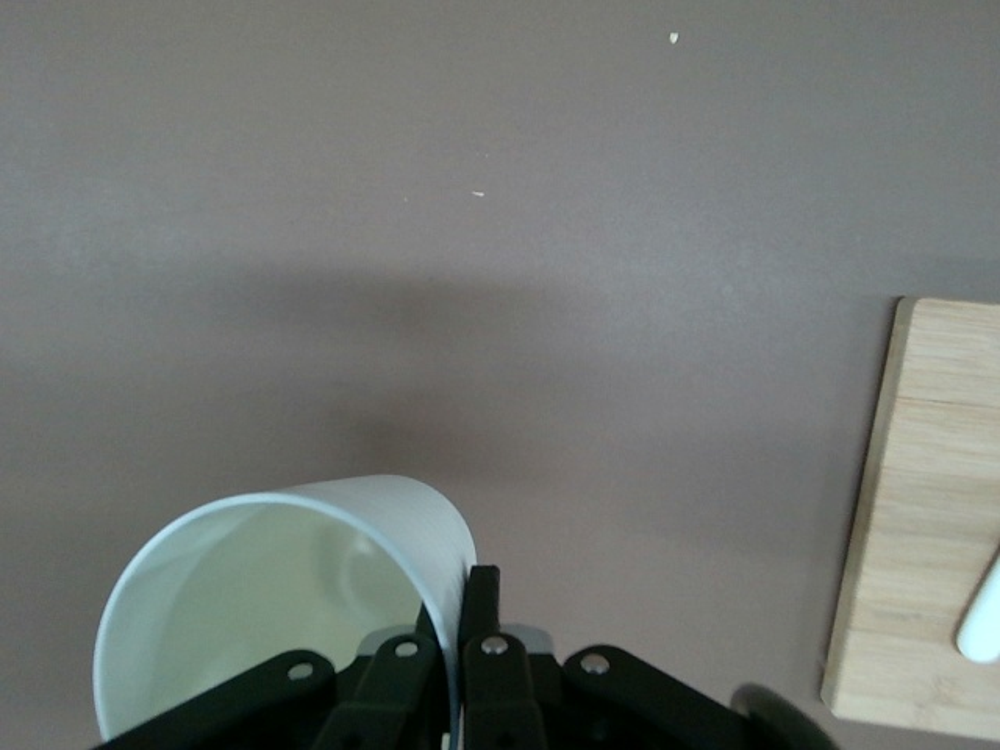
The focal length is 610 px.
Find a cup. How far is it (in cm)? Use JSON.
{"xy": [258, 577], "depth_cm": 18.0}
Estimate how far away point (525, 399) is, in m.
0.336
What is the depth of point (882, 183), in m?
0.310
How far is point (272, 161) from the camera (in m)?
0.327
